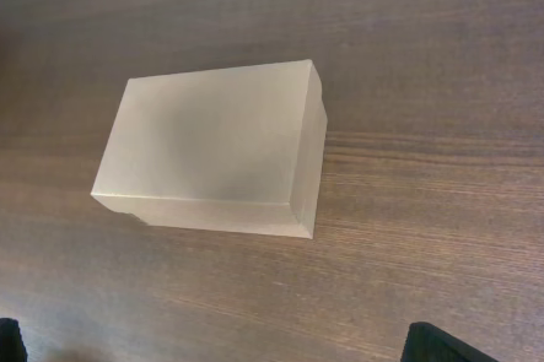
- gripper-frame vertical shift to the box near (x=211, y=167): Down by 5 centimeters.
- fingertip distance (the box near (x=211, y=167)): 25 centimeters.
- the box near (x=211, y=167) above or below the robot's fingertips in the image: Above.
